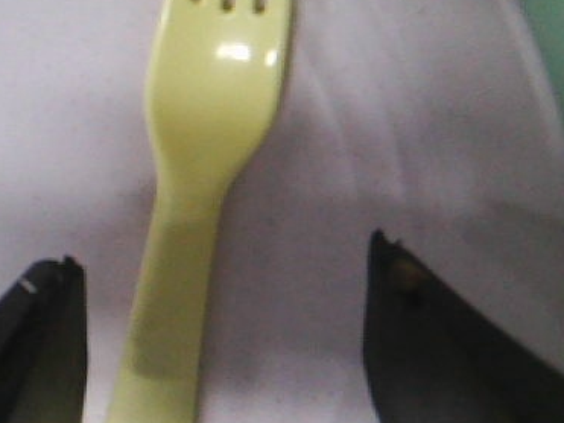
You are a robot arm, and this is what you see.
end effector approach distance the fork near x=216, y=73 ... 3.7 centimeters
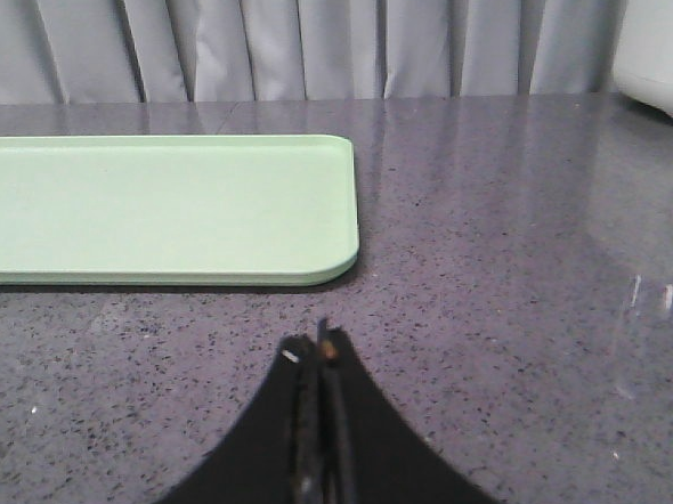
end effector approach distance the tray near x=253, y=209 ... 28.5 centimeters
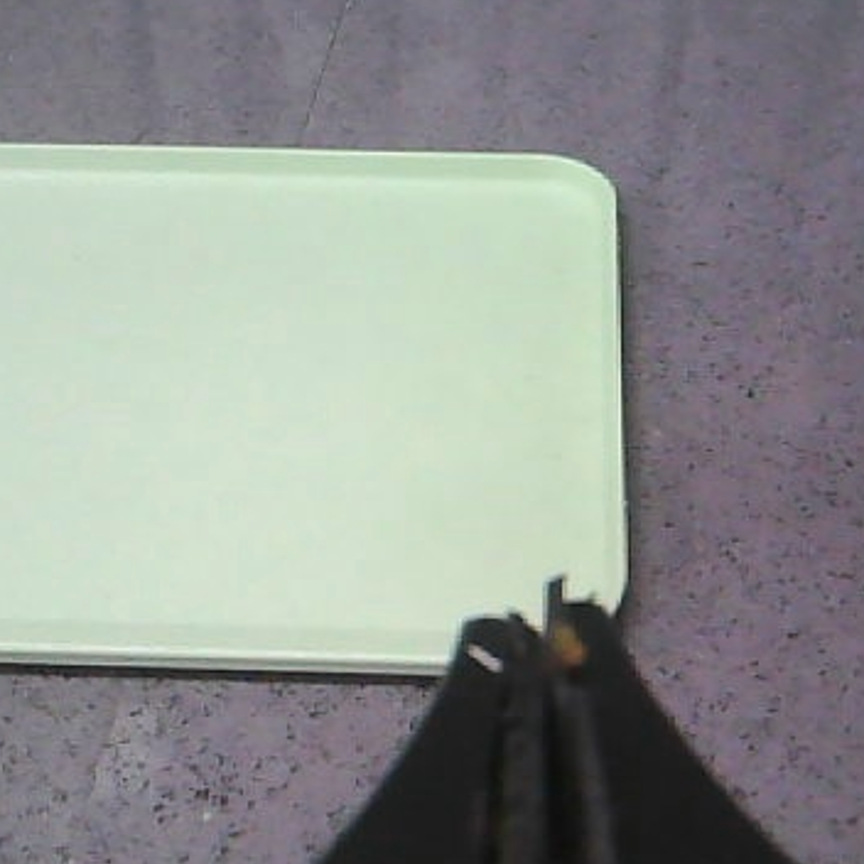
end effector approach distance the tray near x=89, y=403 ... 28.5 centimeters
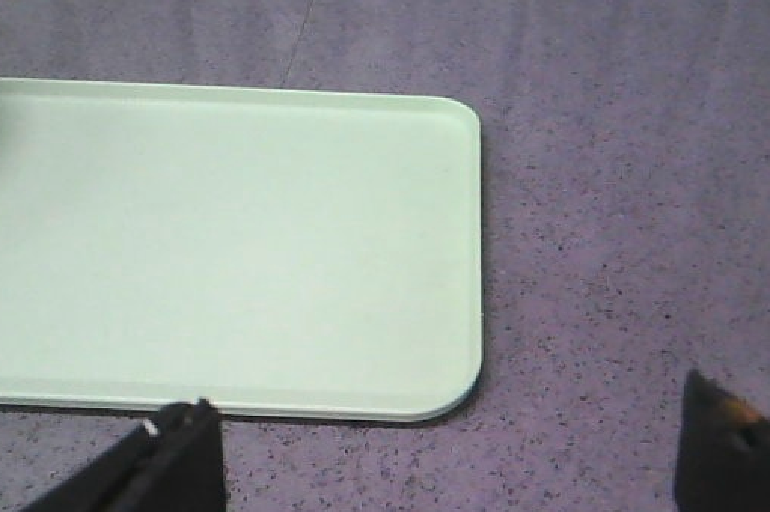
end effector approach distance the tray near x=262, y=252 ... 27.9 centimeters
